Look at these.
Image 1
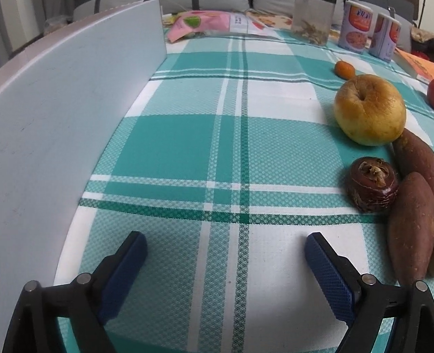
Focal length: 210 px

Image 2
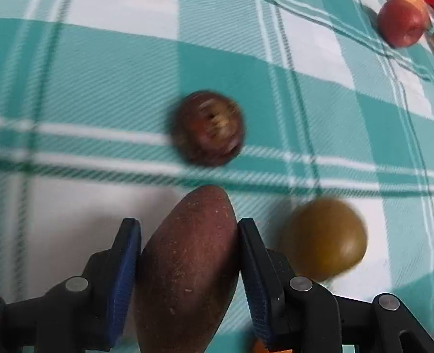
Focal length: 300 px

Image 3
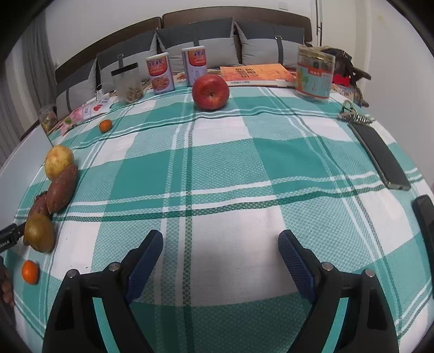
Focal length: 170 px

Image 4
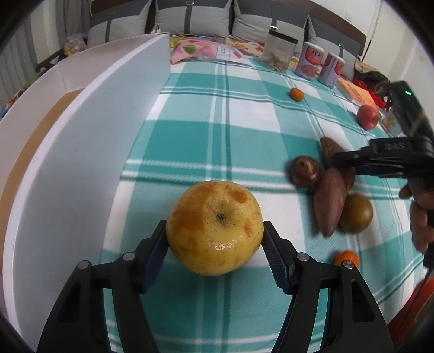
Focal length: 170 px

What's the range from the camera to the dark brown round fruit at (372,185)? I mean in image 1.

That's 4.2 inches.

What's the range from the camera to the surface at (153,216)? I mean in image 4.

Around 5.9 inches.

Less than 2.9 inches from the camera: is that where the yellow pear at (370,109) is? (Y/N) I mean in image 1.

N

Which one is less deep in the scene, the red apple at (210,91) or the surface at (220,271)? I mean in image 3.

The nearer one is the surface at (220,271).

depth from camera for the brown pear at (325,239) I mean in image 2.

Approximately 5.4 inches.

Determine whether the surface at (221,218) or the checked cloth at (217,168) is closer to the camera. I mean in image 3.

It's the surface at (221,218).

